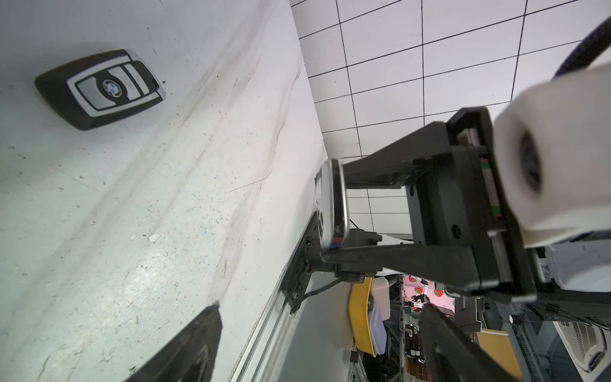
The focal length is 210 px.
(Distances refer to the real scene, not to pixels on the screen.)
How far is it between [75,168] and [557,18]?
69.8 centimetres

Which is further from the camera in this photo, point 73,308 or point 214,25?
point 214,25

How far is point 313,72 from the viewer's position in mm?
552

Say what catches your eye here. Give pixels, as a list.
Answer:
- car key [332, 203]

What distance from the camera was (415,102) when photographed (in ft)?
1.721

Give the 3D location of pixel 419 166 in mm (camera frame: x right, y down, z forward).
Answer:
(67, -15, 138)

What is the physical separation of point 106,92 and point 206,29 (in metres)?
0.147

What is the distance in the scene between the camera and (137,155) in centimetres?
17.7

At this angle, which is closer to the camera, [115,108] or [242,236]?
[115,108]

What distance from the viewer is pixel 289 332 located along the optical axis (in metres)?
0.381

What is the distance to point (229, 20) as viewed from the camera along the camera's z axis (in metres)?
0.282

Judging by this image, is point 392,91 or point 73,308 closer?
point 73,308

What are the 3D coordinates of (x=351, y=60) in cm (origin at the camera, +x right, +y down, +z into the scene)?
(8.5, -29.7, 51.5)

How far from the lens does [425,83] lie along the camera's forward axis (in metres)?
0.498

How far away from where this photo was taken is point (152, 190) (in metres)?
0.187

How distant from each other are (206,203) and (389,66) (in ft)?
1.598

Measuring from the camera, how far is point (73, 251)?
0.141m

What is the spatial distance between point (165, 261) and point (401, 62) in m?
0.556
